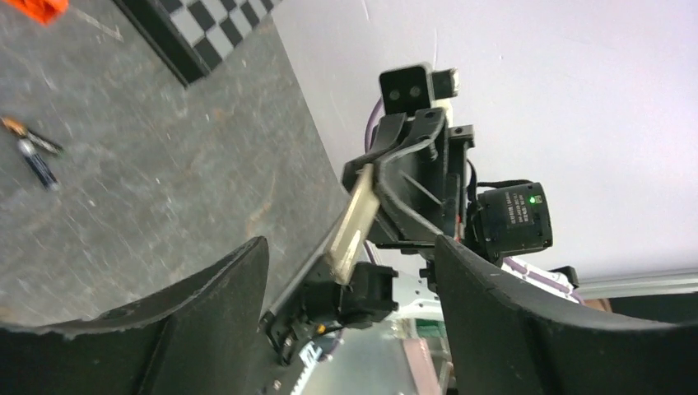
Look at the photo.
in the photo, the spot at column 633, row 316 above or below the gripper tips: below
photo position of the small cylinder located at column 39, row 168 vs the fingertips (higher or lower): higher
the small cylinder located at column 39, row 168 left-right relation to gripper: left
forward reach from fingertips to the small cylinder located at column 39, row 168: 12.0 cm
